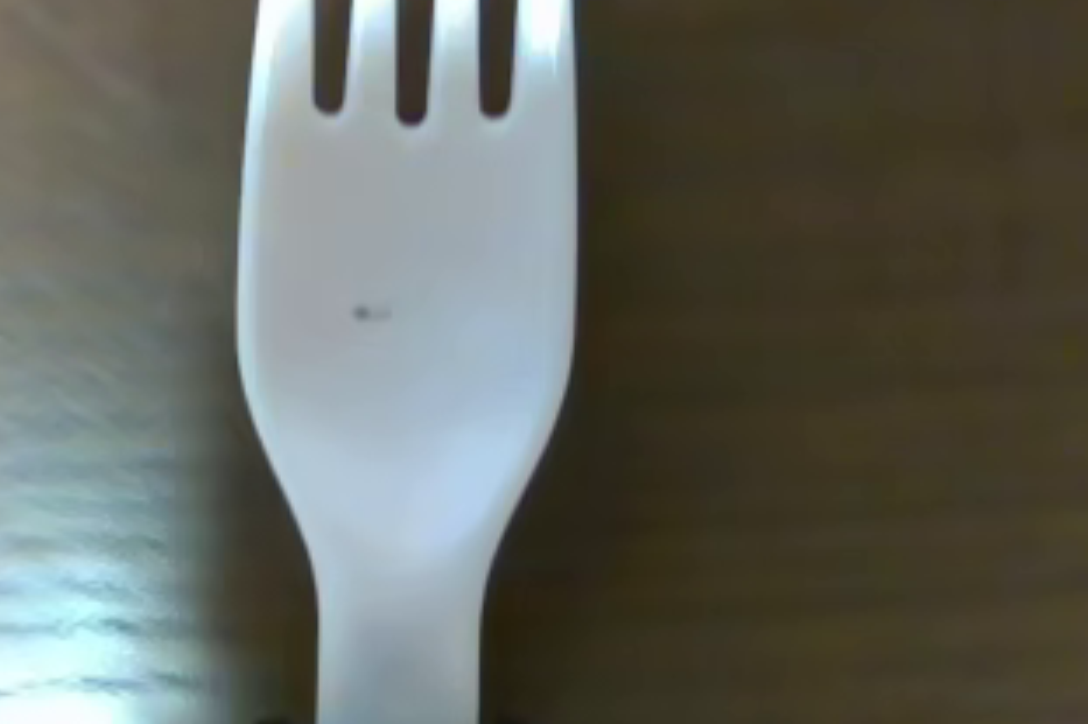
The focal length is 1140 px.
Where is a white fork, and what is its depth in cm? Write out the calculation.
Pixel: (411, 218)
Edge pixels: (250, 403), (557, 403)
Apparent size = 557 - 250 = 307 px
Real size: about 2.4 cm
Distance from the camera = focal length * real size / apparent size = 1140 * 2.4 / 307 = 8.9 cm
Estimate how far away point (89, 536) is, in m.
0.10
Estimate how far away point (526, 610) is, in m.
0.10
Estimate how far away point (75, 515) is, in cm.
10.0
